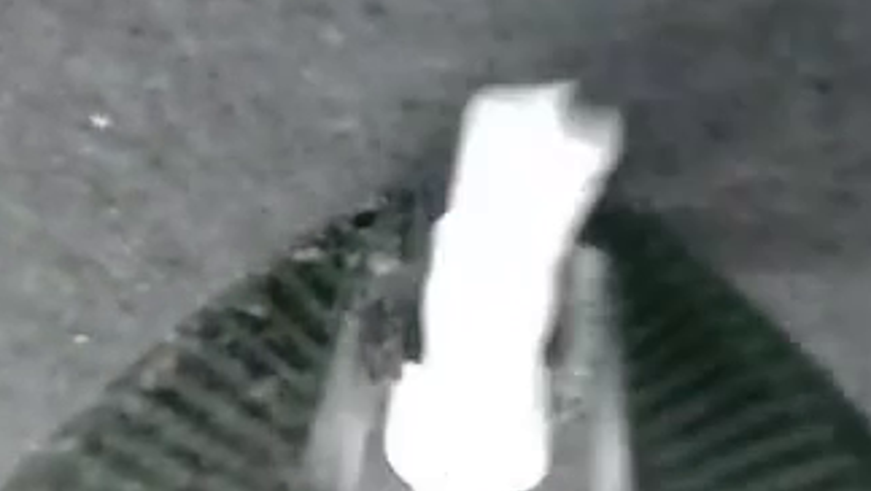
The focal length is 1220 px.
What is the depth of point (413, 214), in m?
0.119
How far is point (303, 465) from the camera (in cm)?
9.3
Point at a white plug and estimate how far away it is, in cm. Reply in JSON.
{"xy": [494, 303], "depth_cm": 11.4}
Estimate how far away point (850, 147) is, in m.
0.105
